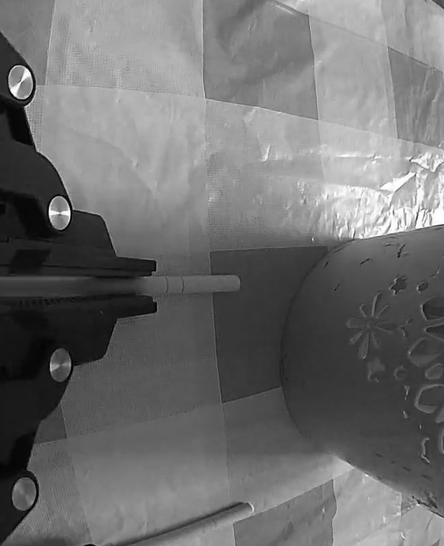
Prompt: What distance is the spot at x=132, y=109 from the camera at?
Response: 13.0 centimeters

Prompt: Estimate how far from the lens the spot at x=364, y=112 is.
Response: 18.5 centimeters

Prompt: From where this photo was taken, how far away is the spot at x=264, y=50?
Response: 15.6 centimeters

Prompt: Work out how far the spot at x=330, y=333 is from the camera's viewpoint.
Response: 14.0 centimeters

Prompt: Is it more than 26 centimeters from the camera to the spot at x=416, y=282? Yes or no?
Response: no

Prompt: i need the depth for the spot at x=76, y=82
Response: 12.0 centimeters

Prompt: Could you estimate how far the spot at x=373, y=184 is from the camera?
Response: 18.8 centimeters

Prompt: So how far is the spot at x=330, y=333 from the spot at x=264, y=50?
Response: 11.6 centimeters

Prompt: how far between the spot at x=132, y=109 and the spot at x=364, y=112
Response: 11.5 centimeters

